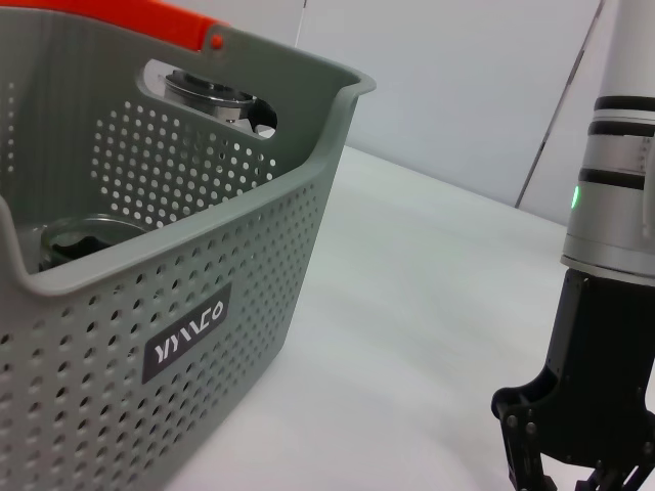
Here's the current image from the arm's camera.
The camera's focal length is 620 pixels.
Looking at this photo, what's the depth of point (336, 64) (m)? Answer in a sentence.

Point (336, 64) appears at a camera distance of 0.377 m.

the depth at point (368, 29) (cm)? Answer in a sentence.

From the lens, point (368, 29) is about 87.9 cm away.

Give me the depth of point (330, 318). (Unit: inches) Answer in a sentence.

Looking through the camera, point (330, 318) is about 19.0 in away.

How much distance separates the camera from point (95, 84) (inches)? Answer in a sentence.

Point (95, 84) lies at roughly 17.7 in from the camera.

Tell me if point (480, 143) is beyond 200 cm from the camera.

Nope.

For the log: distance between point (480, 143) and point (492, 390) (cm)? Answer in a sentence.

A straight line from point (480, 143) to point (492, 390) would be 49.0 cm long.

